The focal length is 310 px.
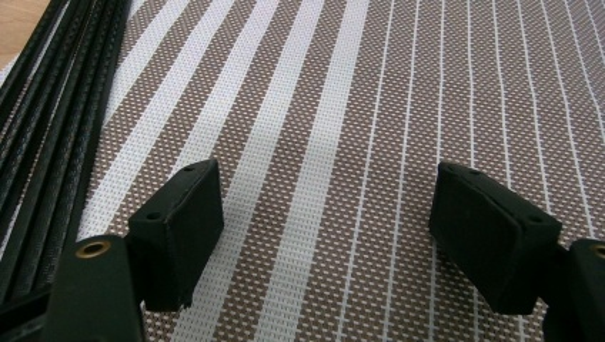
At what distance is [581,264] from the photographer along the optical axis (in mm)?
53

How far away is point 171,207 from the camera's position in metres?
0.067

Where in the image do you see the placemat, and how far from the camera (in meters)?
(343, 128), 0.123 meters

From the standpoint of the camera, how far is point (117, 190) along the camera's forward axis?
0.359 feet

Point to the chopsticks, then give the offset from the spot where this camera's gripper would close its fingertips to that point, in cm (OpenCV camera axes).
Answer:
(43, 128), offset (-11.0, -2.3, 0.8)

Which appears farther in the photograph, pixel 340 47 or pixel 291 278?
pixel 340 47

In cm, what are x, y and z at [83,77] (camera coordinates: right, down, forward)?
(-9.3, -4.0, 13.1)

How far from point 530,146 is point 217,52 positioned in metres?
0.137

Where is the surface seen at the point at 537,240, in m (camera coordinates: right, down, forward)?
(0.045, 0.013, 0.059)

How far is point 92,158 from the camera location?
4.50 inches

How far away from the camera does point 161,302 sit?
0.068 m

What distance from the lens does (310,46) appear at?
5.70 inches

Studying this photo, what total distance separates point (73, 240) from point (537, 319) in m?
0.139

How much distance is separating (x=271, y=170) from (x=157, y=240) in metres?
0.056

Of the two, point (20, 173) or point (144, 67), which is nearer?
point (20, 173)

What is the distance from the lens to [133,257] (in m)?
0.065

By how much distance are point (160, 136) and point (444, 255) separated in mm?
111

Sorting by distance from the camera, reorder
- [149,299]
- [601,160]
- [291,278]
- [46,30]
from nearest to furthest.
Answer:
1. [149,299]
2. [291,278]
3. [601,160]
4. [46,30]

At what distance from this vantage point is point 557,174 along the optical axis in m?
0.114
